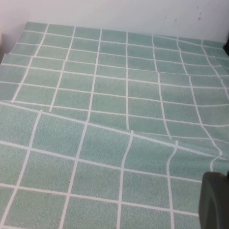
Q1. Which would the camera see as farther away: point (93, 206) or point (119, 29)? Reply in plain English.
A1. Point (119, 29), it's more distant.

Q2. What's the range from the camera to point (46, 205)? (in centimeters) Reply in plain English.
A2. Point (46, 205) sits about 26.3 cm away.

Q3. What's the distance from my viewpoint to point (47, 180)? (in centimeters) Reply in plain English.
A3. Roughly 28.0 cm.

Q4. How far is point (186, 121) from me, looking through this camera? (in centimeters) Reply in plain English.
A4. 38.8 cm.

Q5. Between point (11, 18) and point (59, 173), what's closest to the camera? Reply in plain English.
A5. point (59, 173)

